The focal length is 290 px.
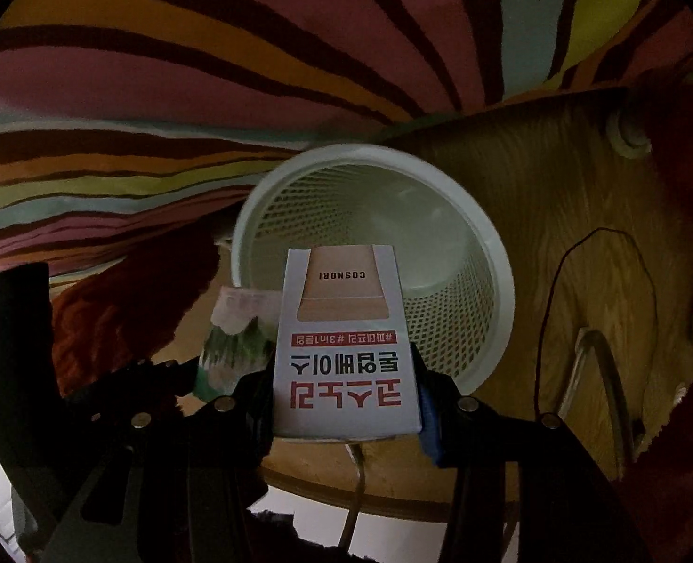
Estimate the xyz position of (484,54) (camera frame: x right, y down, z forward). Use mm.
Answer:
(70, -115, 99)

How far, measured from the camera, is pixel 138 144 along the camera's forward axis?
104 mm

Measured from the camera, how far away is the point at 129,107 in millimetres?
74

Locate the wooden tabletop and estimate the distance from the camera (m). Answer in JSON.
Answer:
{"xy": [553, 212], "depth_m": 0.327}

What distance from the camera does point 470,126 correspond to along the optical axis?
33.1 cm

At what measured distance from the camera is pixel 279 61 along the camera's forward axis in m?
0.086

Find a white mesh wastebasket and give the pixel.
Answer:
[492,269]

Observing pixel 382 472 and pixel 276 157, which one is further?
pixel 382 472

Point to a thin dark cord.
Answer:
[549, 301]

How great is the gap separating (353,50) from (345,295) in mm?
102

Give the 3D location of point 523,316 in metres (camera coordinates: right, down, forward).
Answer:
(0.288, 0.058, 0.405)

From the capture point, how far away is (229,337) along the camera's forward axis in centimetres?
14.0

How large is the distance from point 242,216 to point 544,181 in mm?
388

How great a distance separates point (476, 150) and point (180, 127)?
0.369 m

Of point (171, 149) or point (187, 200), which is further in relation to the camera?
point (187, 200)

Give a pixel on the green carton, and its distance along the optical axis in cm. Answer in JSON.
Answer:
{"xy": [233, 339], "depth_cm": 13.9}

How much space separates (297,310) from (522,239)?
38.3 centimetres

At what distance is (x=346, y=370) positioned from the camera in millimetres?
93

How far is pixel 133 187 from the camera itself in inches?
5.88

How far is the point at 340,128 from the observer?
0.186 metres

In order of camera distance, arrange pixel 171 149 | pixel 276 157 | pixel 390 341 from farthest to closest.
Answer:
pixel 276 157 > pixel 171 149 > pixel 390 341
